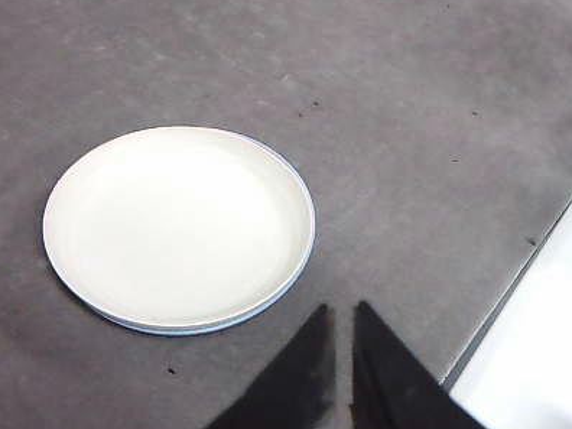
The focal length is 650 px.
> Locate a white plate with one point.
column 176, row 227
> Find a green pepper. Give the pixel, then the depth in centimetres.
Not in this picture
